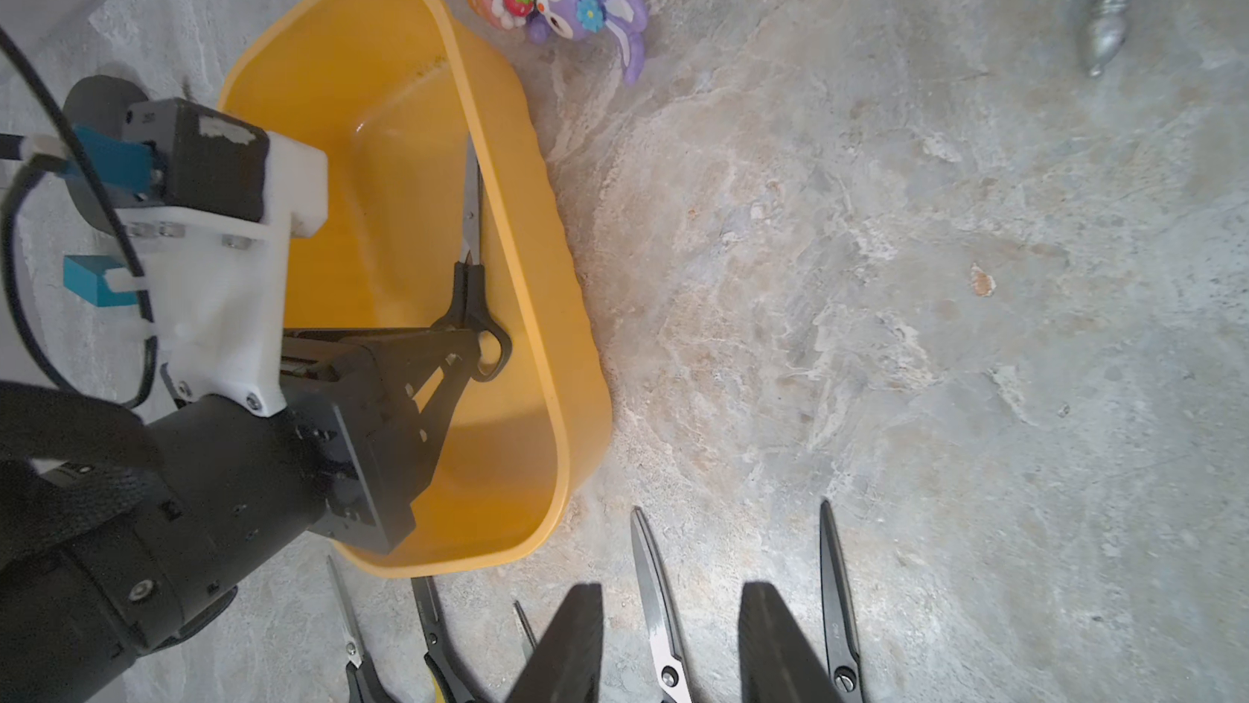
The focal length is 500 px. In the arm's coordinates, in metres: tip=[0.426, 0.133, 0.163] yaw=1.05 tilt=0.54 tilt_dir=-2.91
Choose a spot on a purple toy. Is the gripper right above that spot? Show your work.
Purple toy: at (584, 5)
Going straight down, the gripper lands at: (793, 409)
Error right in the image ~ -0.089 m
Error up in the image ~ 0.166 m
Image right, in the arm's axes = (cos(yaw), sin(yaw)) = (cos(1.05), sin(1.05)) = (0.498, 0.867)
Image up, in the arm's axes = (-sin(yaw), cos(yaw)) = (-0.867, 0.498)
Move = error right * image right + error up * image up = -0.089 * (0.498, 0.867) + 0.166 * (-0.867, 0.498) = (-0.188, 0.006) m
New position = tip + move = (0.426, 0.133) + (-0.188, 0.006) = (0.238, 0.139) m
Length of the move = sqrt((-0.188)**2 + 0.006**2) = 0.188 m
Lined up (within 0.02 m)? 0.188 >= 0.02, so no
